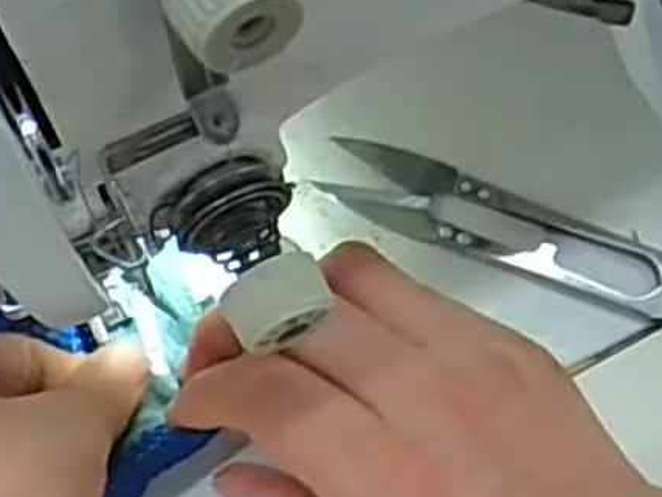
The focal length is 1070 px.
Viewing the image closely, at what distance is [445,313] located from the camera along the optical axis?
27.3 centimetres

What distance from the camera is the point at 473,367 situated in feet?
0.857

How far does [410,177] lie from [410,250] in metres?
0.024

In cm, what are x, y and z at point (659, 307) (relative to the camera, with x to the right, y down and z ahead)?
(9.7, 1.7, 31.7)

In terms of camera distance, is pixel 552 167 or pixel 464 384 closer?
pixel 464 384

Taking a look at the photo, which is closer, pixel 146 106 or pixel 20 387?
pixel 146 106

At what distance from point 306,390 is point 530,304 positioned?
104 mm

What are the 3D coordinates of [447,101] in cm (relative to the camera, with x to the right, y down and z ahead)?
(3.8, -4.8, 35.0)

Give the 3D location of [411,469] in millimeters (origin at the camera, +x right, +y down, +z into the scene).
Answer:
(18, 49, 237)

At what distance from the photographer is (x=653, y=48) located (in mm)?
296

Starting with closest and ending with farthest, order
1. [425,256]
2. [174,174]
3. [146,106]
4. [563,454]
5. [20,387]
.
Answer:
[146,106], [174,174], [563,454], [20,387], [425,256]

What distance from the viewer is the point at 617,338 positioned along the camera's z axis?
1.059 ft

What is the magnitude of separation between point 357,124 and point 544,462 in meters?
0.147

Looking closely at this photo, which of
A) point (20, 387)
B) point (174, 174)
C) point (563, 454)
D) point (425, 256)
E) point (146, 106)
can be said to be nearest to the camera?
point (146, 106)

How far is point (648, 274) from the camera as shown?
0.324m

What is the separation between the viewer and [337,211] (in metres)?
0.338

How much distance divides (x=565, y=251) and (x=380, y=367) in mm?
102

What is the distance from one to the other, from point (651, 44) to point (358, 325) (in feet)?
0.375

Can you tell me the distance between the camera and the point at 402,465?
9.35 inches

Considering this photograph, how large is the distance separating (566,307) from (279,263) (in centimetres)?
15.2

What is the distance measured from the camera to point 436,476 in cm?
23.8

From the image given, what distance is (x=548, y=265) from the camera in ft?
1.060

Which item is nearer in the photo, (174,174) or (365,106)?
(174,174)
